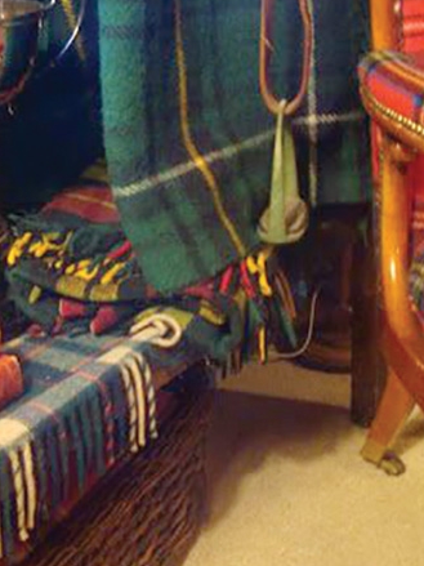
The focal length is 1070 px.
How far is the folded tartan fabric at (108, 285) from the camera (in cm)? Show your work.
Edge pixels: (7, 249), (296, 309)
Physical size ≈ 33.7 cm
Apparent size = sqrt((296 - 7)^2 + (309 - 249)^2) = 295 px
Depth = focal length * physical size / apparent size = 1070 * 33.7 / 295 = 122.2 cm
